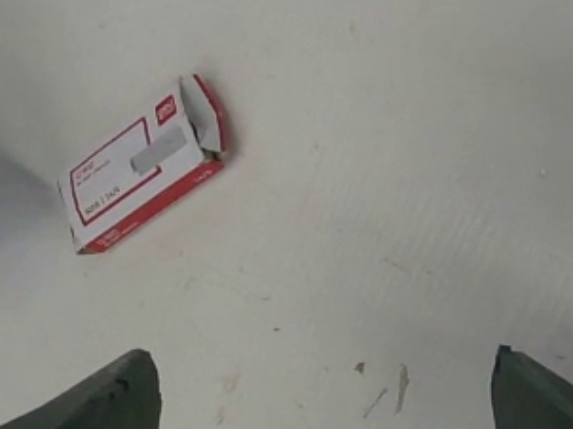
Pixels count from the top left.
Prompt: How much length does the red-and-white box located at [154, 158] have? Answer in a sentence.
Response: The length of the red-and-white box located at [154, 158] is about 3.1 in.

